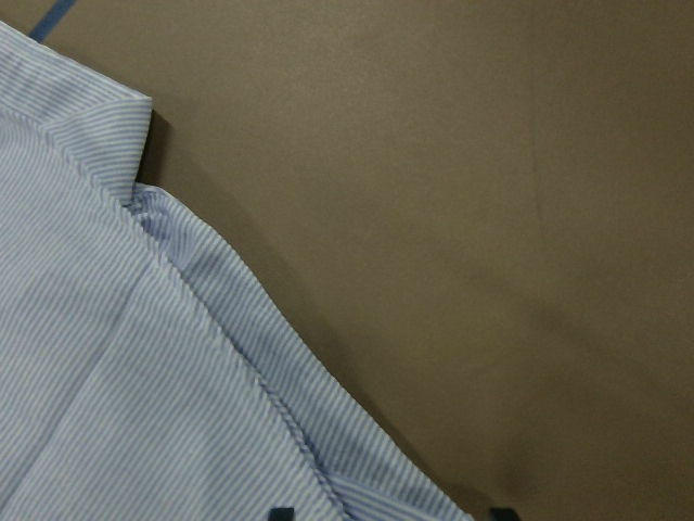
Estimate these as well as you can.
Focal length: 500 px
**What depth does the camera see the spot at pixel (53,115) at?**
22.5cm

**How much larger is the depth of the spot at pixel (244,251) than that of the spot at pixel (560,490)?**
4.1cm

**For the spot at pixel (634,213) and the spot at pixel (71,172), whose distance to the camera is larger?**
the spot at pixel (71,172)

